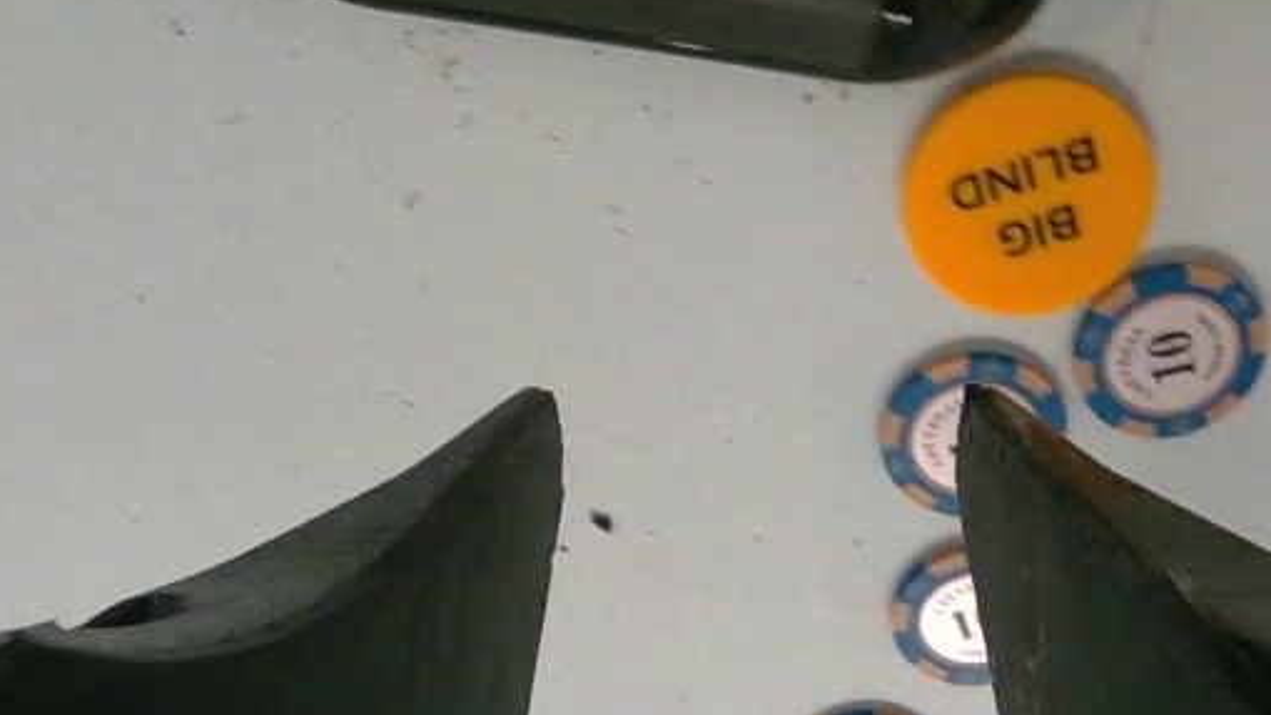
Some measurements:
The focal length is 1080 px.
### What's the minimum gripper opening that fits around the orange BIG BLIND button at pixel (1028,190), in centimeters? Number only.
4.9

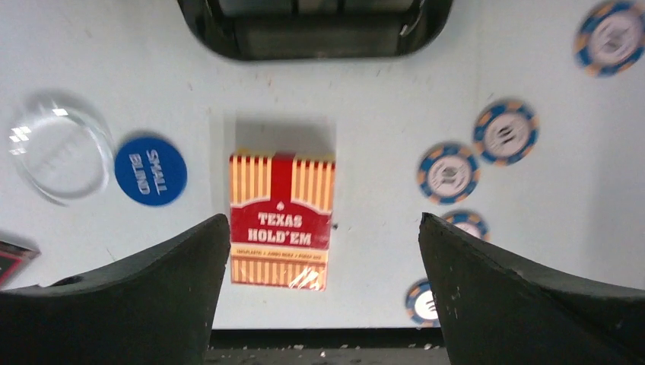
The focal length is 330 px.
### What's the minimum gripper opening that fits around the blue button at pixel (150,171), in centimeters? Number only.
4.9

